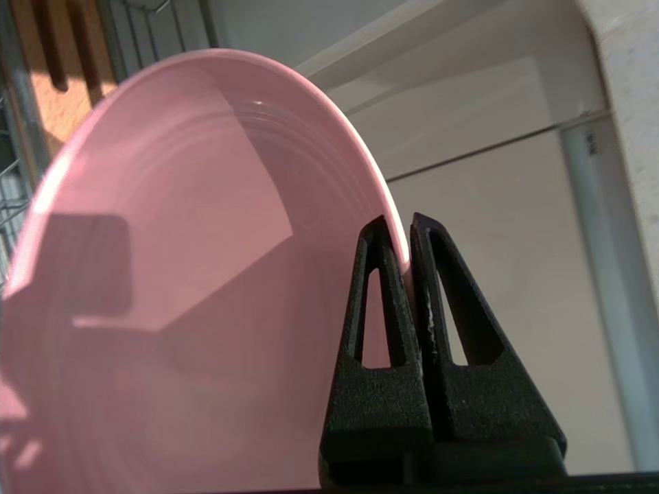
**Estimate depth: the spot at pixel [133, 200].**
200 millimetres

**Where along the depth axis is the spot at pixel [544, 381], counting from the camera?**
316 millimetres

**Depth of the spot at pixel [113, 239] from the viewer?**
200 millimetres

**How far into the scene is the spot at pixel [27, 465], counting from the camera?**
180 millimetres

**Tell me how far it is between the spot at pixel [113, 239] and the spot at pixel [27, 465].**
92 millimetres

